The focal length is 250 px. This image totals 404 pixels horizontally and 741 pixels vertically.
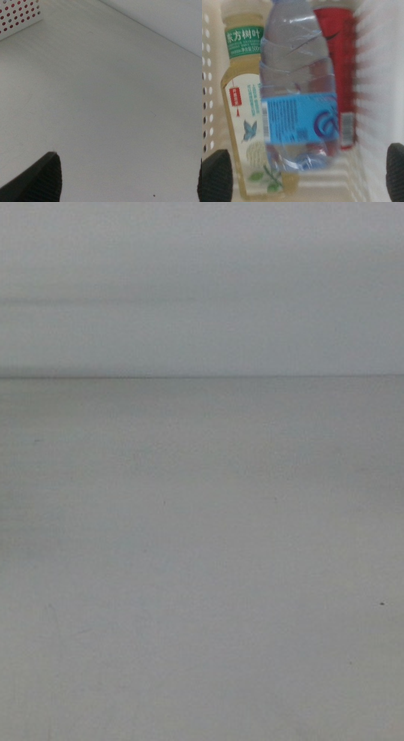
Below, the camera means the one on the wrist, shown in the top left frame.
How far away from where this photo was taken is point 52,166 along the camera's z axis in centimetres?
10.4

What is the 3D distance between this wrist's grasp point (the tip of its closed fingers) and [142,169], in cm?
33.1

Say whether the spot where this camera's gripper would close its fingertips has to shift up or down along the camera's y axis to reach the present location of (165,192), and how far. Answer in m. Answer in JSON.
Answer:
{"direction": "down", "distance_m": 0.118}

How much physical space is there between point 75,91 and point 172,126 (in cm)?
20.7

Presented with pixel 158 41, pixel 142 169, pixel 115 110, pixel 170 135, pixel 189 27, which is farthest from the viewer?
pixel 158 41

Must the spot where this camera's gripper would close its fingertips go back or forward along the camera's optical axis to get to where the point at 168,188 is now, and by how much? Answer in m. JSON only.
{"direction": "forward", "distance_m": 0.294}

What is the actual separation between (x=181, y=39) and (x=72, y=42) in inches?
10.64

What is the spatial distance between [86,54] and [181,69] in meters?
0.226

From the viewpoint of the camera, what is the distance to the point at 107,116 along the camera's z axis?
497 millimetres

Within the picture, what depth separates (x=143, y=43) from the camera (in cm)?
63.3

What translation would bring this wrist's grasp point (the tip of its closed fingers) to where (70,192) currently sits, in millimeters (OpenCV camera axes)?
(-63, 113, 289)

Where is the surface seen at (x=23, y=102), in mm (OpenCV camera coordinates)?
(-151, 4, 510)

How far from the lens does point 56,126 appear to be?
48.0 centimetres

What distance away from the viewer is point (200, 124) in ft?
1.604

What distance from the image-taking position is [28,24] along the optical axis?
2.079 feet

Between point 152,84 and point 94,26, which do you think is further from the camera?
point 94,26

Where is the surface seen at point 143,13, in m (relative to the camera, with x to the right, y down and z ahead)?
(0.112, -0.229, 0.659)

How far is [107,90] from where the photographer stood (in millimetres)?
537

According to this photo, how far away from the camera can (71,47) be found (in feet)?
2.013

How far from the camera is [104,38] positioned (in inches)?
25.14

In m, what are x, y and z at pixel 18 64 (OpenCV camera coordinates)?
(-0.180, -0.081, 0.573)

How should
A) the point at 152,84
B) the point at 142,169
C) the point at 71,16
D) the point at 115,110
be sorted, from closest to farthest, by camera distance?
the point at 142,169, the point at 115,110, the point at 152,84, the point at 71,16

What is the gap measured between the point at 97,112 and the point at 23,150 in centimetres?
15.0

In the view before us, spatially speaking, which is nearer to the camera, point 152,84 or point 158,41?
point 152,84

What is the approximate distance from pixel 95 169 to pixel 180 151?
0.515 ft

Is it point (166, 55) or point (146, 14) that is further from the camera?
point (146, 14)

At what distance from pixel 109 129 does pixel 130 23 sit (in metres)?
0.340
